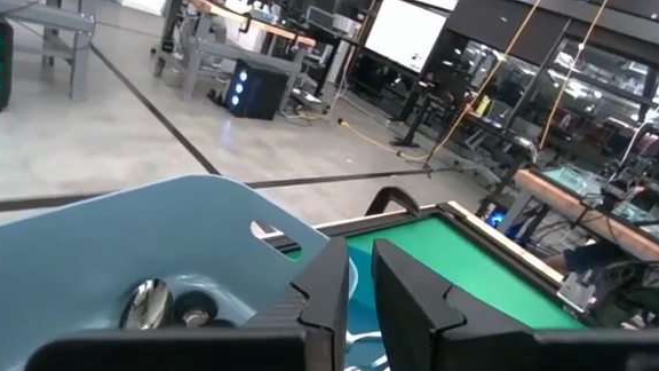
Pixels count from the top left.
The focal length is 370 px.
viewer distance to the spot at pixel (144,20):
4.62m
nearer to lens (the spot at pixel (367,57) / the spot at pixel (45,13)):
the spot at pixel (45,13)
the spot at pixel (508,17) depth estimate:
4.31m
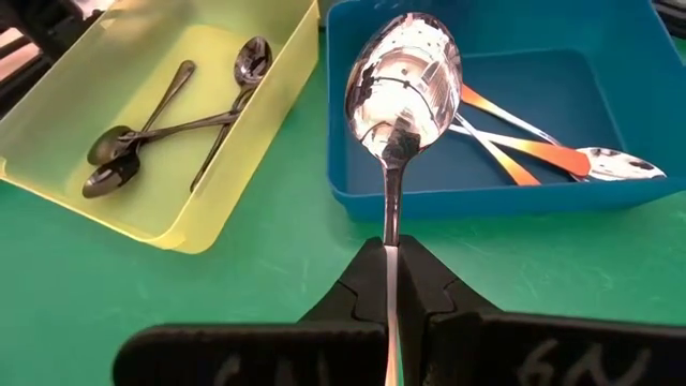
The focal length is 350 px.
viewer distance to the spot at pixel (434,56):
0.11m
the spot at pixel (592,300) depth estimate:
0.26m
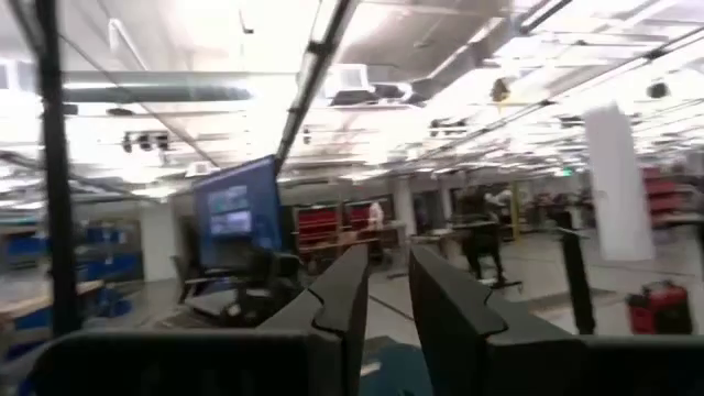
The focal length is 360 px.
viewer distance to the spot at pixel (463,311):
0.07m
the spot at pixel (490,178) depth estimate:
5.53m
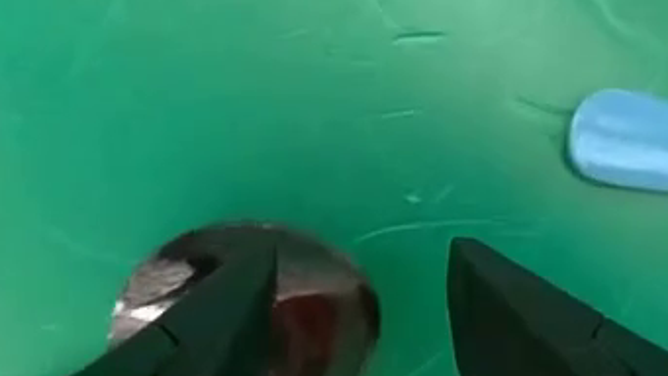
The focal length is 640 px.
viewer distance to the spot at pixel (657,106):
0.13m
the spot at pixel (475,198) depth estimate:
0.14m
